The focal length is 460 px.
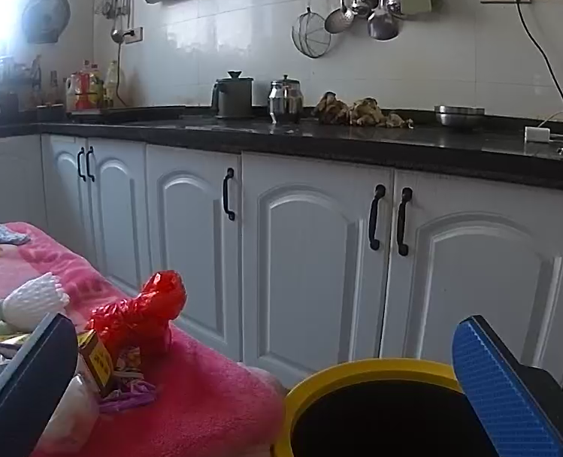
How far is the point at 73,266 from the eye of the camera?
0.664m

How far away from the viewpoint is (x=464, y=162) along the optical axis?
0.723m

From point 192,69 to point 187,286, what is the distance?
1.062 metres

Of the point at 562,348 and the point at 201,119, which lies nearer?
the point at 562,348

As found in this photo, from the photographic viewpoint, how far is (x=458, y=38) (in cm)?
118.9

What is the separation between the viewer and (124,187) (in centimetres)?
143.2

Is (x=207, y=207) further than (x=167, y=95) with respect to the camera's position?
No

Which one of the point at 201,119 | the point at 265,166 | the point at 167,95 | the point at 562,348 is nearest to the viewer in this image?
the point at 562,348

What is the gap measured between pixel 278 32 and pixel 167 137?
67.7 cm

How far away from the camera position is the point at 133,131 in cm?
130.4

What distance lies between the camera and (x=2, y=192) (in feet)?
5.588

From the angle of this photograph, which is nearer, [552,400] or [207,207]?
[552,400]

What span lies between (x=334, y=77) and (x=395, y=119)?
13.41 inches

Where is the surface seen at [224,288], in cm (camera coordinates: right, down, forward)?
(-15.0, 15.9, 120.8)

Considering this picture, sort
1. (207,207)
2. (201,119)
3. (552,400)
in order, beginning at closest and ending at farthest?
(552,400) < (207,207) < (201,119)

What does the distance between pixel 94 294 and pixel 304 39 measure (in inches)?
47.88

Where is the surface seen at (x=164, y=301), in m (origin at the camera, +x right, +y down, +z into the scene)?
(-0.110, 0.070, 0.427)

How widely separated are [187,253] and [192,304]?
0.517 ft

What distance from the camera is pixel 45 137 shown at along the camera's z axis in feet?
5.827

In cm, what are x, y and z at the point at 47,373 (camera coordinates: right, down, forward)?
(-5.6, 3.6, 9.7)

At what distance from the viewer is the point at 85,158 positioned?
5.162ft

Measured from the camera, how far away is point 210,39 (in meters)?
1.815

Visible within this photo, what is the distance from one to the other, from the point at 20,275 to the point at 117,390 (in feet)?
1.220
